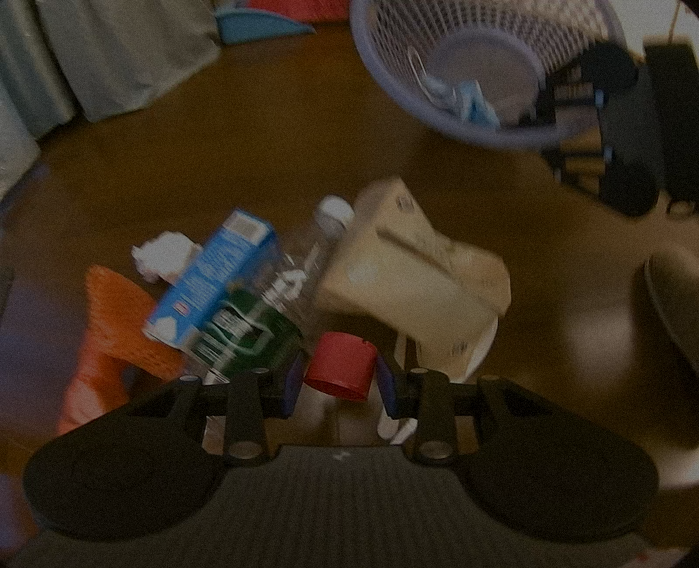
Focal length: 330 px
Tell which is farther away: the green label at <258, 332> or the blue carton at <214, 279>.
The blue carton.
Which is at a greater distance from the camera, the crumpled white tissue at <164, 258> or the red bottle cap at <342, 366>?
That's the crumpled white tissue.
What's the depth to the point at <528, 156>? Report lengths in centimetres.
36.3 cm from the camera.
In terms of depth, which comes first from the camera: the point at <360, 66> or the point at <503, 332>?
I'd say the point at <503, 332>.
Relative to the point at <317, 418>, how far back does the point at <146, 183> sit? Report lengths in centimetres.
Depth difference is 14.5 cm.
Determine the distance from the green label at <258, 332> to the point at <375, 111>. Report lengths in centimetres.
36.1 cm
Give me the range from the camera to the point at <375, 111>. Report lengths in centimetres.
Its depth is about 41.3 cm.
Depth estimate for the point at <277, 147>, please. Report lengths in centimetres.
Somewhere near 38.1 cm.
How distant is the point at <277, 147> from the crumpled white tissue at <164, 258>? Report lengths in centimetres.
Roughly 20.4 cm in a straight line.
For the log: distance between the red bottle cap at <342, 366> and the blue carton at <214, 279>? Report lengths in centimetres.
Somewhere around 14.1 cm.
